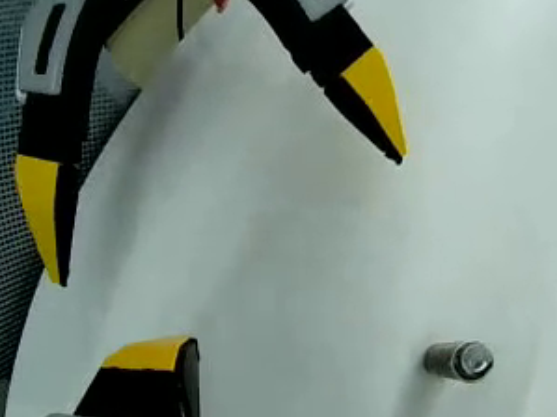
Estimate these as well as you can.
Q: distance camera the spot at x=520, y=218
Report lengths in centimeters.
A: 18.7
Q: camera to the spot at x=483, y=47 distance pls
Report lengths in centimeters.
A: 23.4
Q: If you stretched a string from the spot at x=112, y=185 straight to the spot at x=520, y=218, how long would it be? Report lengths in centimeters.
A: 24.0
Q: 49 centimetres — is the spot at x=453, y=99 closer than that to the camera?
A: yes
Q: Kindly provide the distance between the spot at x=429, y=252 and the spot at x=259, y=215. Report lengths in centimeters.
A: 9.0
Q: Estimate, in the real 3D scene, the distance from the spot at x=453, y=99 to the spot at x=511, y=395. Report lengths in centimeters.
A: 17.8
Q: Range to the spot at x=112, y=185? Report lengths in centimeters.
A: 23.0
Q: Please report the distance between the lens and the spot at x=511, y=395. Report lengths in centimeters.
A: 15.6
